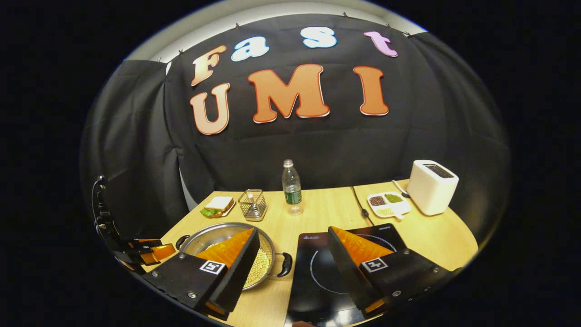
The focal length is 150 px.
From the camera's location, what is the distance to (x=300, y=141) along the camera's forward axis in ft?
2.153

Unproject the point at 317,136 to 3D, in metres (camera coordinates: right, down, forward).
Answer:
(0.120, -0.157, 0.636)

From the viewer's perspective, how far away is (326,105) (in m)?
0.585

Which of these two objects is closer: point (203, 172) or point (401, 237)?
point (401, 237)

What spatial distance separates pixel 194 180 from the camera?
0.791 m

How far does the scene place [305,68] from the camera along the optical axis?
0.535 meters

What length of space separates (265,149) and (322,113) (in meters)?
0.331

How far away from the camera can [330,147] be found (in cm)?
64.3

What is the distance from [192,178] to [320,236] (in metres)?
0.847

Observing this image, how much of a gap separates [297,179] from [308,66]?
0.591m

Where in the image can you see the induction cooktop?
(324,266)

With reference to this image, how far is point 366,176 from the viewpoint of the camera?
2.171 ft

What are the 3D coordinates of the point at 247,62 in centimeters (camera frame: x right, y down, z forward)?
(-23.3, -63.1, 55.4)

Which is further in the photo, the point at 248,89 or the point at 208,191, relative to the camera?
the point at 208,191

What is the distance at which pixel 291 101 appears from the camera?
0.599 m

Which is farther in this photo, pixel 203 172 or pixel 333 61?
pixel 203 172

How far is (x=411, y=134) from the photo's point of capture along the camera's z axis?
556 millimetres

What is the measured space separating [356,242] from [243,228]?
1.170 feet
